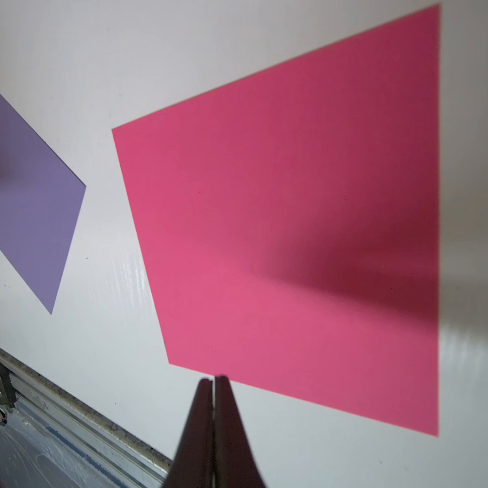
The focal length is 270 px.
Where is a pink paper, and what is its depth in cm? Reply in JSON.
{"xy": [301, 236], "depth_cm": 11.8}
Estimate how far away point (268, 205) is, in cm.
12.1
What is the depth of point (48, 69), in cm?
16.4
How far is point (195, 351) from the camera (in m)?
0.17
